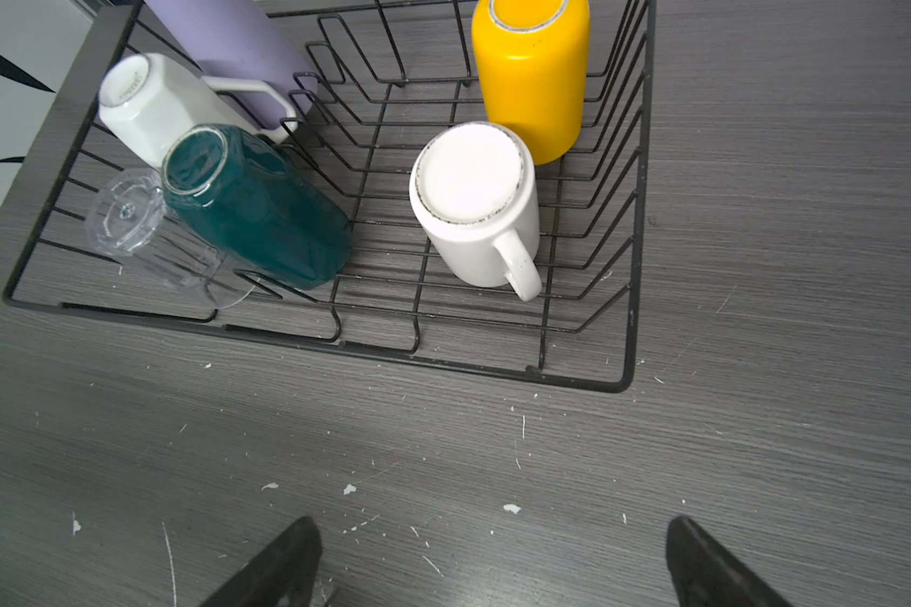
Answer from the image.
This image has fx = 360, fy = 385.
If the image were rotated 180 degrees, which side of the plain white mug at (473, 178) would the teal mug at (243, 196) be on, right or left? Right.
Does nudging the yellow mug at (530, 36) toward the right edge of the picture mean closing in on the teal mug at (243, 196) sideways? No.
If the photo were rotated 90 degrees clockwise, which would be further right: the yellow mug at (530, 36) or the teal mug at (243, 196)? The yellow mug.
